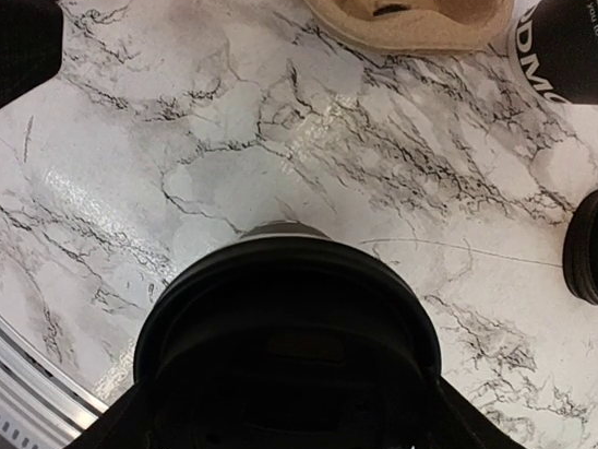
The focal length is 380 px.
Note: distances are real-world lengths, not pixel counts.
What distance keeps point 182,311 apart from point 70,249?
0.158 metres

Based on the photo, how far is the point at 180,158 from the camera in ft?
0.649

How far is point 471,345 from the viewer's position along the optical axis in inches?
9.31

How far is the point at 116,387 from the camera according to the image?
22.0cm

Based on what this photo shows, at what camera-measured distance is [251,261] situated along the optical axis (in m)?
0.085

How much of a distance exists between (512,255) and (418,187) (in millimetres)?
87

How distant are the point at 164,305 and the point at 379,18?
0.136m

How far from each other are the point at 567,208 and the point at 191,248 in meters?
0.258

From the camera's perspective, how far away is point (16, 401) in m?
0.219

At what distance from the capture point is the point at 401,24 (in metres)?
0.135

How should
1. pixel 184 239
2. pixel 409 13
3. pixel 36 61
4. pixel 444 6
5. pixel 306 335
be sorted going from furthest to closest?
pixel 184 239
pixel 444 6
pixel 409 13
pixel 306 335
pixel 36 61

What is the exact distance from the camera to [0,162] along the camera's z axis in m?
0.186

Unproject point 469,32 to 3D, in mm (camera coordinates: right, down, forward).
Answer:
(74, -81, 135)

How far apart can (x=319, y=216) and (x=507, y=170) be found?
12.7 cm

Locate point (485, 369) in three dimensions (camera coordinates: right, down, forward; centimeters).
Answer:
(13.8, 10.8, 24.2)

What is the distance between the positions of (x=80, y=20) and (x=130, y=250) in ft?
0.474

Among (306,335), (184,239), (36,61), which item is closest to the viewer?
(36,61)

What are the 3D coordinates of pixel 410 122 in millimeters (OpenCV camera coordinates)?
(65, -58, 205)

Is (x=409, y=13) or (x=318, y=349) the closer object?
(x=318, y=349)

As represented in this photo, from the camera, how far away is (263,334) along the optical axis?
7.6cm

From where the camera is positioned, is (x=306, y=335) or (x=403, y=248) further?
(x=403, y=248)

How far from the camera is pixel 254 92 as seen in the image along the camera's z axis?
0.195 m

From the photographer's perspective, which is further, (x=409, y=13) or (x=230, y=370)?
(x=409, y=13)
